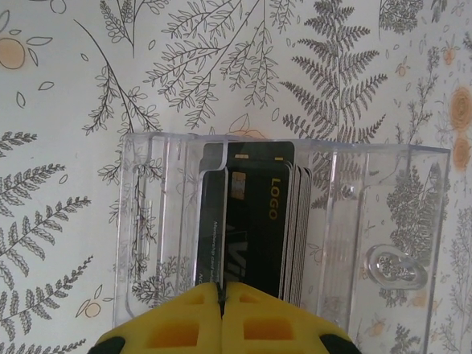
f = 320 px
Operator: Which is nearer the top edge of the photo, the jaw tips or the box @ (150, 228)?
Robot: the box @ (150, 228)
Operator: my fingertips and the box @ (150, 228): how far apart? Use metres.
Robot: 0.083m
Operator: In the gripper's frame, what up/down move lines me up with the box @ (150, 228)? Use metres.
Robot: 0.023m down
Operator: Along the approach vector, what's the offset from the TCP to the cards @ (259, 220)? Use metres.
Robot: 0.031m
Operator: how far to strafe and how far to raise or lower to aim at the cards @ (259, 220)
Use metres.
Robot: 0.015m right / 0.008m up
